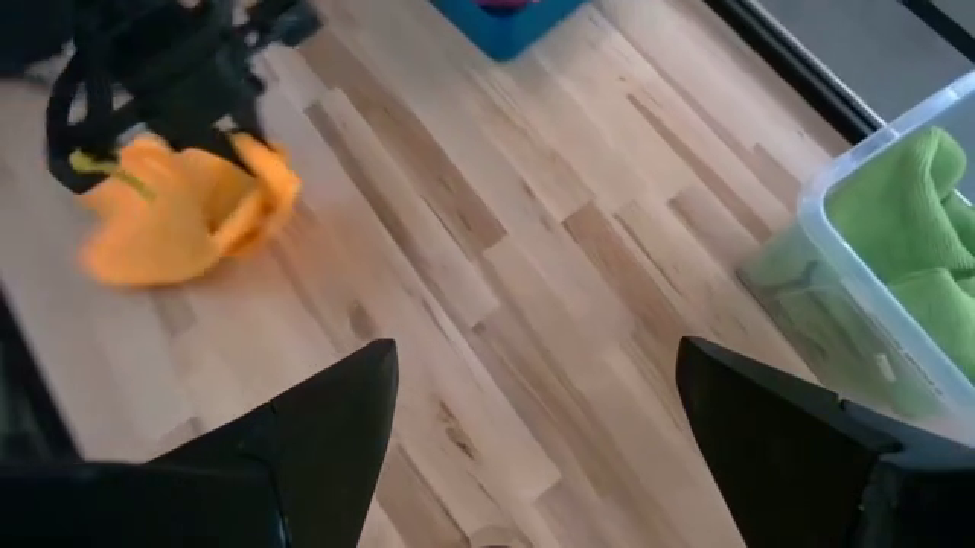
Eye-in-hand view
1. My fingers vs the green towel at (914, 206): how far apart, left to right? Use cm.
right: 26.8
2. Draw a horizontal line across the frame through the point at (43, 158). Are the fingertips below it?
yes
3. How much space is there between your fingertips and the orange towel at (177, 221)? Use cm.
43.1
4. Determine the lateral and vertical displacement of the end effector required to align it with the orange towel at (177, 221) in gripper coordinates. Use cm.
left: 28.7, down: 4.9
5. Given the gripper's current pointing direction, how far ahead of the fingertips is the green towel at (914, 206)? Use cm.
22.8
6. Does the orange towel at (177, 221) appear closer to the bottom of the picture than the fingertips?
no
